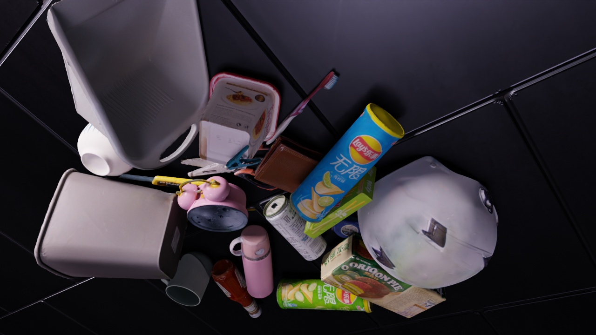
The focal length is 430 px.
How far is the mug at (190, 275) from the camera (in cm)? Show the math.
Edges: (199, 252), (178, 303)
Physical span across the line of sight ≈ 13.2 cm
Span in the image = √((199 - 178)² + (303 - 252)²) = 55 px
Distance from the camera = focal length · physical span / span in the image = 430 · 13.2 / 55 = 103.2 cm
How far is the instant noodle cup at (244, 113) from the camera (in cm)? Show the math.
Edges: (247, 77), (224, 165)
Physical span across the line of sight ≈ 14.2 cm
Span in the image = √((247 - 224)² + (165 - 77)²) = 91 px
Distance from the camera = focal length · physical span / span in the image = 430 · 14.2 / 91 = 67.1 cm
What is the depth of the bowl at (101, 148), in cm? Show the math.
Edges: (86, 125), (126, 172)
Physical span across the line of sight ≈ 11.8 cm
Span in the image = √((126 - 86)² + (172 - 125)²) = 62 px
Distance from the camera = focal length · physical span / span in the image = 430 · 11.8 / 62 = 81.8 cm
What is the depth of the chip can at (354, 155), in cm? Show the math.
Edges: (390, 115), (297, 211)
Physical span across the line of sight ≈ 21.5 cm
Span in the image = √((390 - 297)² + (211 - 115)²) = 134 px
Distance from the camera = focal length · physical span / span in the image = 430 · 21.5 / 134 = 69.0 cm
